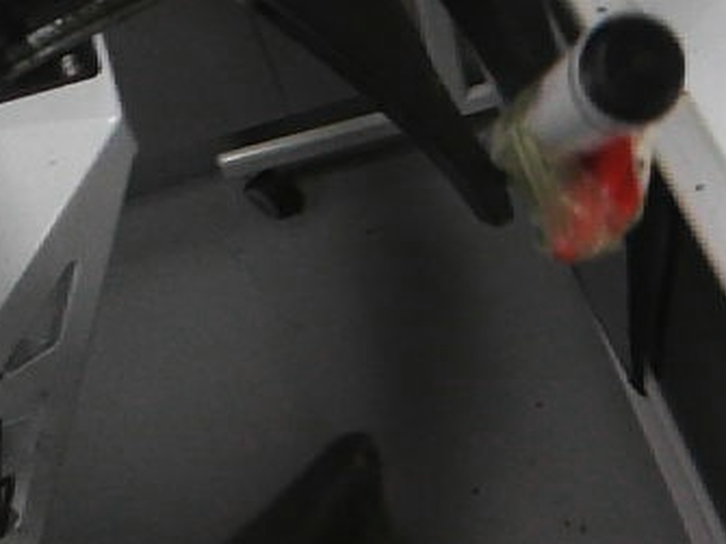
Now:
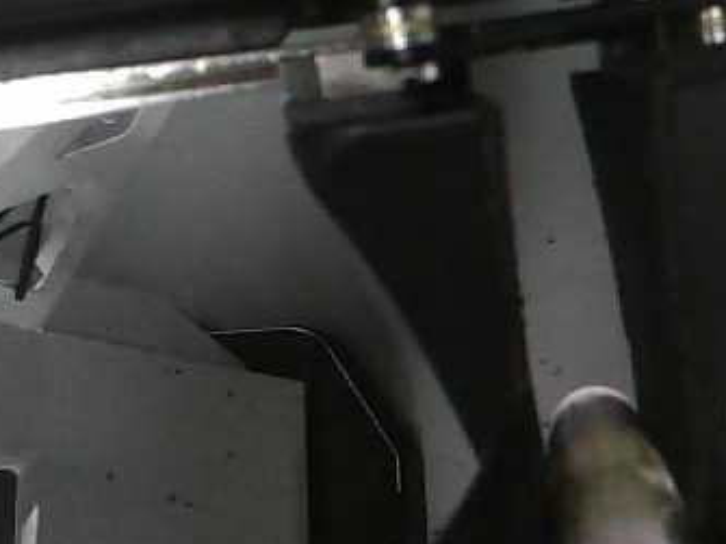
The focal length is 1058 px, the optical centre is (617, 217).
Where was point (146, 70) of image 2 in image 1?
moved
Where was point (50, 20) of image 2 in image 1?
moved
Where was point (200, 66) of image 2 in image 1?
moved
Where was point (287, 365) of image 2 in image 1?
out of view
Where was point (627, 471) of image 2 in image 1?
on the gripper
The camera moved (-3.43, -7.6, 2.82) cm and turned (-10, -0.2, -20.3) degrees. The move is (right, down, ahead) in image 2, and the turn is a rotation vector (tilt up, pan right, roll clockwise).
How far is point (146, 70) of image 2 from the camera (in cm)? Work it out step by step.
Match in image 1: it moved, so can't triangulate
Depth ~ 12.3 cm
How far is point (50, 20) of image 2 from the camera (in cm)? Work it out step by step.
Match in image 1: it moved, so can't triangulate
Depth ~ 11.4 cm
